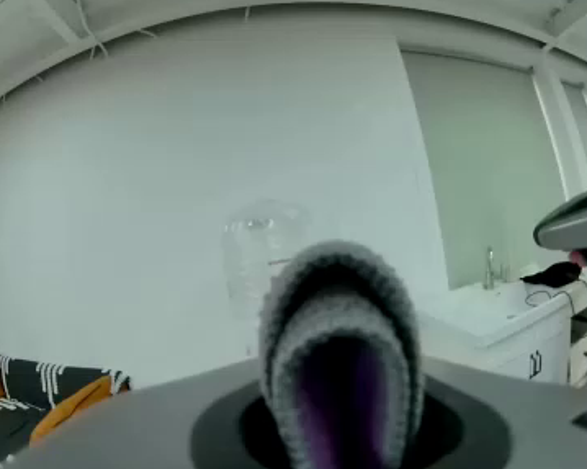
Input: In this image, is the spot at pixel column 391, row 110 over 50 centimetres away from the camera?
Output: Yes.
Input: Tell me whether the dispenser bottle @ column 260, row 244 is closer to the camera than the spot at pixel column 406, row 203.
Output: Yes.
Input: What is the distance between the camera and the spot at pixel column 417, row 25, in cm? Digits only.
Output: 124
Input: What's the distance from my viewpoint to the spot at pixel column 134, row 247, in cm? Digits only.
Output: 126
